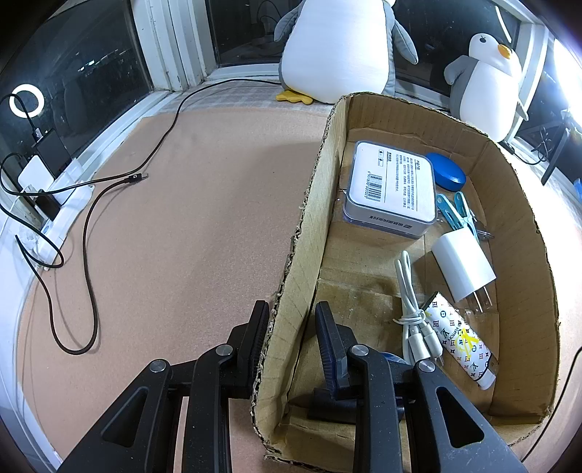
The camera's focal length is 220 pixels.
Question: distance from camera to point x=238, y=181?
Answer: 19.7 centimeters

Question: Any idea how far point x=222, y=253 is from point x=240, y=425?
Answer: 12.1 centimeters

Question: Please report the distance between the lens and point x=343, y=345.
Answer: 8.4 centimeters

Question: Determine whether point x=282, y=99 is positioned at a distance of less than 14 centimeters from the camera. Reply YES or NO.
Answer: NO

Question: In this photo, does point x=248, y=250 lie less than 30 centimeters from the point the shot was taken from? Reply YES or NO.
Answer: YES

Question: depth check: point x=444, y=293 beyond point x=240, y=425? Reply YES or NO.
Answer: YES

